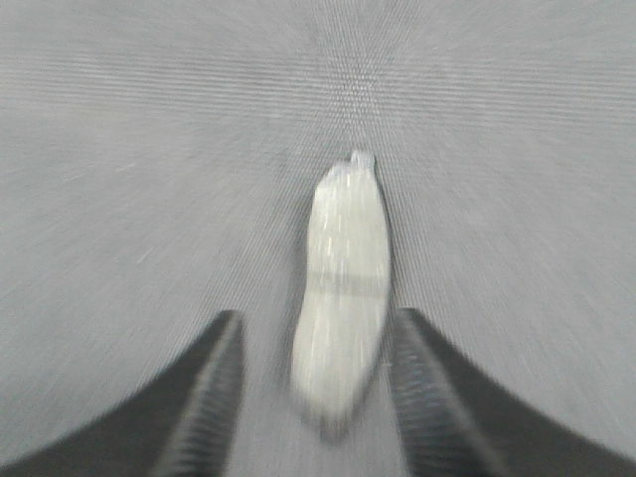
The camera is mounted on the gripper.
Which of the spot at (439, 359) and the spot at (615, 94) is at the front, depth-wise? Answer: the spot at (439, 359)
Which of the spot at (149, 264) and the spot at (459, 377) is at the front, depth-wise? Answer: the spot at (459, 377)
How far is the spot at (149, 264) away from the spot at (439, 359)? Roughly is fine. Answer: About 0.17 metres apart.
What distance separates the spot at (61, 436) from the camera? Roughly is fine. Answer: Roughly 0.22 metres from the viewpoint.
